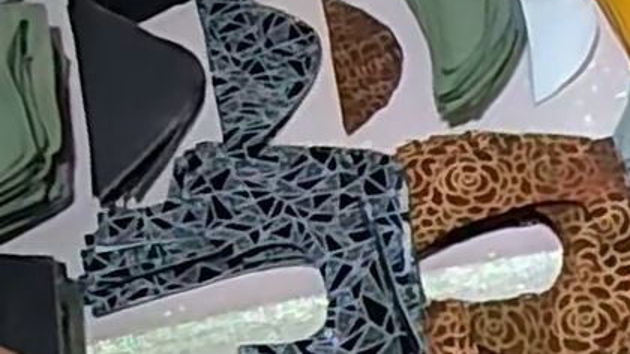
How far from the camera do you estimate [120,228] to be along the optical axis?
0.603 meters

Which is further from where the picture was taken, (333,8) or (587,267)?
(333,8)

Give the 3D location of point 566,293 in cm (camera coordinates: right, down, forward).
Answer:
(13.3, 6.1, 53.9)

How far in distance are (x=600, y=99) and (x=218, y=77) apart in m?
0.244

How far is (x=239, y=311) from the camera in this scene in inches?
23.35

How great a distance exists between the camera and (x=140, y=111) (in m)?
0.632

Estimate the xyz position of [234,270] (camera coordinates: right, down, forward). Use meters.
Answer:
(-0.046, 0.054, 0.600)

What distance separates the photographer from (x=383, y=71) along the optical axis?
2.162 feet

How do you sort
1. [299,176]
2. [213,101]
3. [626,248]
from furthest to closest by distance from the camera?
[213,101] → [299,176] → [626,248]

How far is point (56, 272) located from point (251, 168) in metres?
0.123

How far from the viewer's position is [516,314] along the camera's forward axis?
530 millimetres

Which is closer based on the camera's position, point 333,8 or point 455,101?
point 455,101

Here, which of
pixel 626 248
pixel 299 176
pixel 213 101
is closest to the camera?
pixel 626 248

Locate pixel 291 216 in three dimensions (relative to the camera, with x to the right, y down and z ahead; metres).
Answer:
(-0.013, 0.022, 0.584)

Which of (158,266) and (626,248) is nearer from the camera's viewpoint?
(626,248)

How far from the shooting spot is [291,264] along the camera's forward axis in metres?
0.598

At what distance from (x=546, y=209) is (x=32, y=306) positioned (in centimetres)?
29.9

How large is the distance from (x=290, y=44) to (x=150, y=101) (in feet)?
0.328

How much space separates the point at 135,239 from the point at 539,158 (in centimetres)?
23.5

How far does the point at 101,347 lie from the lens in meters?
0.592

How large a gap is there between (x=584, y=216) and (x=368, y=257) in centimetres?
11.9

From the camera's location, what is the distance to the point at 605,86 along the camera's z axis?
0.637 meters

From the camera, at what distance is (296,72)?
663 mm
